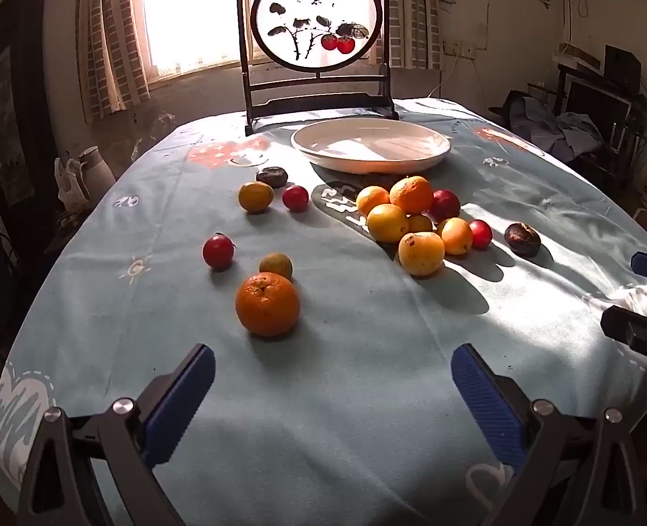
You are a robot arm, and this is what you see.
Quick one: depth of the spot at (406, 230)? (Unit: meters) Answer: 0.261 m.
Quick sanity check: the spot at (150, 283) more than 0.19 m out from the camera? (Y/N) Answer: Y.
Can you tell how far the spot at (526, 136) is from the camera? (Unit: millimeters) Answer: 946 mm.
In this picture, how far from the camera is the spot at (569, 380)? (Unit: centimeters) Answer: 13.4 cm.
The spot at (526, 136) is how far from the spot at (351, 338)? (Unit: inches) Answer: 50.5 in.
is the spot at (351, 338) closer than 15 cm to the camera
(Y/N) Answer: N.
